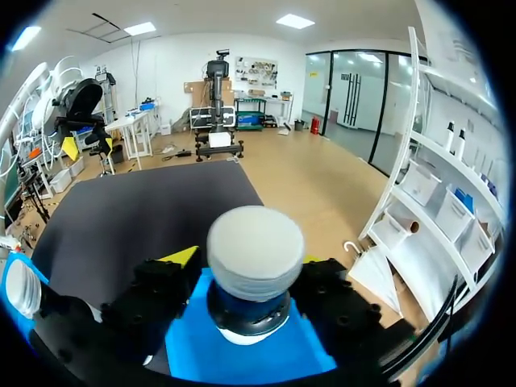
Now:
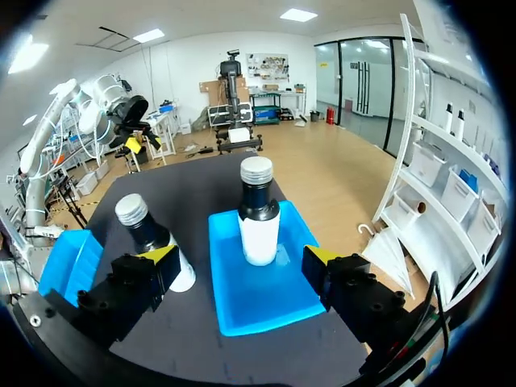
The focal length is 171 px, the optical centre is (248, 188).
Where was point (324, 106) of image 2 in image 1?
[309, 116]
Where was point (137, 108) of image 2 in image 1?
[85, 97]
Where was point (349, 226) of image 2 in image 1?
[334, 243]
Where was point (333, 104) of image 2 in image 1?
[318, 114]
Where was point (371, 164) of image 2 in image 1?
[356, 178]
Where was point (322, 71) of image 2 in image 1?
[310, 80]
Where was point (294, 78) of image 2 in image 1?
[282, 85]
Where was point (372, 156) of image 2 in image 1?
[357, 169]
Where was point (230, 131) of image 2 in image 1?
[210, 135]
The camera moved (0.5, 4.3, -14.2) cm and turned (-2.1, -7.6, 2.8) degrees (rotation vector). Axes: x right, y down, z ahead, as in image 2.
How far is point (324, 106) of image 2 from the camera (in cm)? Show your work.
In image 1: (309, 116)
Lens distortion: too large to triangulate
Estimated depth ≈ 392.2 cm
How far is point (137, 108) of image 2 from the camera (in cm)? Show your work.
In image 1: (85, 97)
Lens distortion: too large to triangulate
Estimated depth ≈ 35.1 cm
